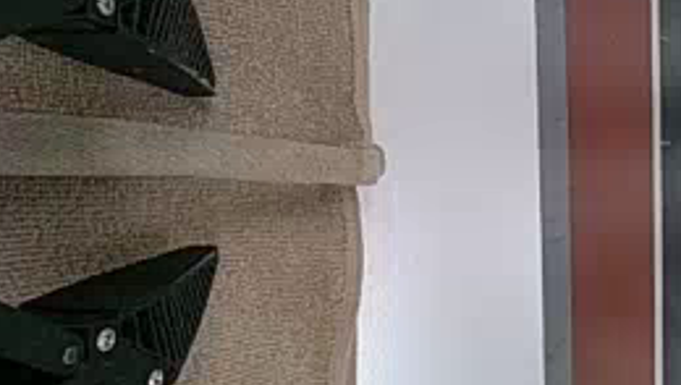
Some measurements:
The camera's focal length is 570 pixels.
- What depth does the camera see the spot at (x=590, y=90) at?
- 2107 mm
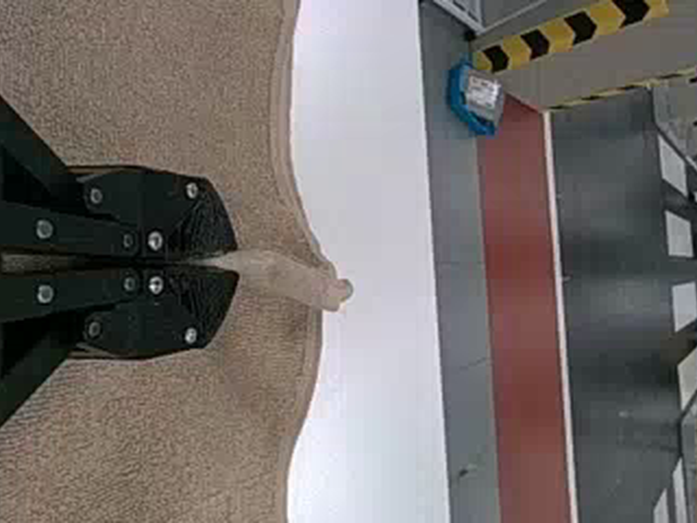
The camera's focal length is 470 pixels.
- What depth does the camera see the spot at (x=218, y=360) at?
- 269 mm
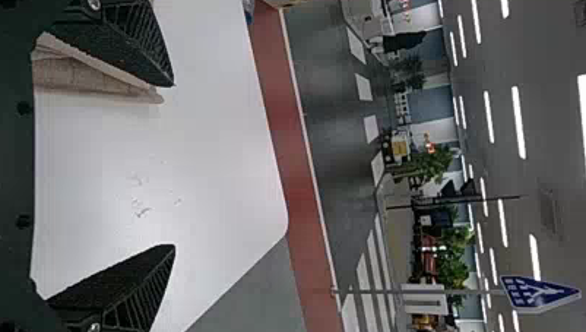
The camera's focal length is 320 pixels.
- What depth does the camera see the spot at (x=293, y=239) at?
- 2563 mm
